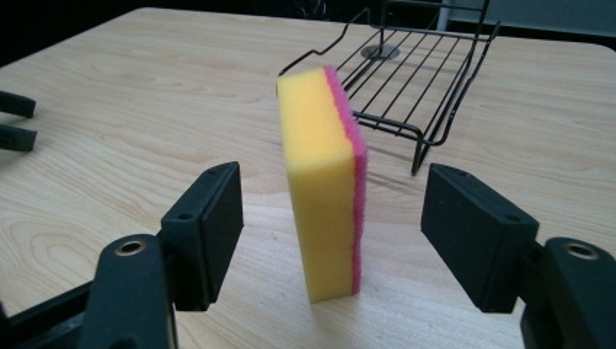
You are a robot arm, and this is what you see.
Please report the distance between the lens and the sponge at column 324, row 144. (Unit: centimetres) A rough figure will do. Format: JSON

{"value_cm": 11}

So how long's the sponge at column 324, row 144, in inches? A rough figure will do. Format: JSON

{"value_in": 5}

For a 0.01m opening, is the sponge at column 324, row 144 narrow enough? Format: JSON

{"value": false}

